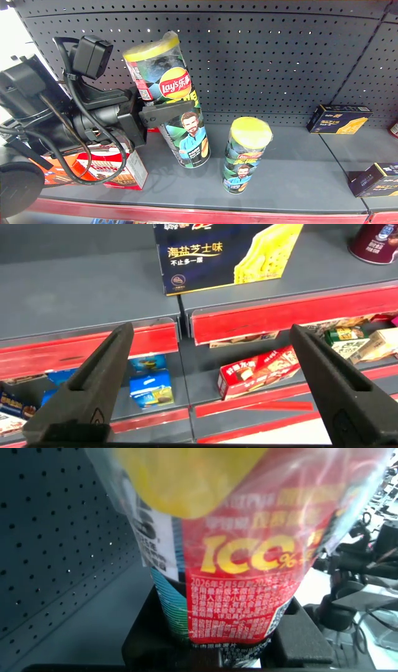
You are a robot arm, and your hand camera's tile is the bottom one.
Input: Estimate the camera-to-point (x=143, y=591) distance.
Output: About 41.8 centimetres from the camera.
